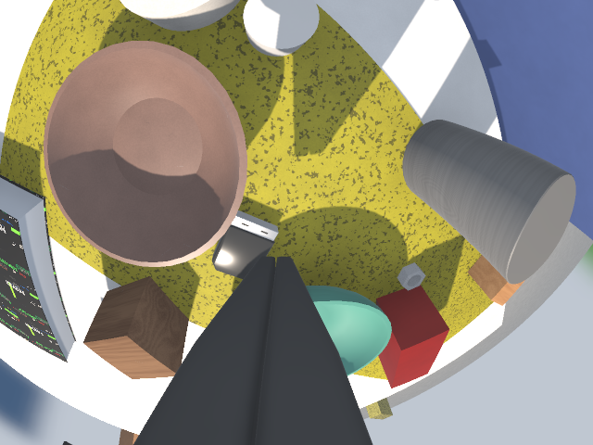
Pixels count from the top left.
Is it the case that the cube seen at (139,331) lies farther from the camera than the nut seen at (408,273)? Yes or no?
no
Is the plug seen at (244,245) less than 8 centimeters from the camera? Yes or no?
no
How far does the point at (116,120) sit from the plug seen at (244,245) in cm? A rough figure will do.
roughly 10 centimeters
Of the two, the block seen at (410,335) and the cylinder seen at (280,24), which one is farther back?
The block, by depth.
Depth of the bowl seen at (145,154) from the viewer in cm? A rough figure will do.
11 centimeters or so.
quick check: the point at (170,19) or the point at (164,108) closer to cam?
The closer one is the point at (170,19).
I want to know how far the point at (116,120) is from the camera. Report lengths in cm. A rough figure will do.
Its depth is about 10 centimeters.
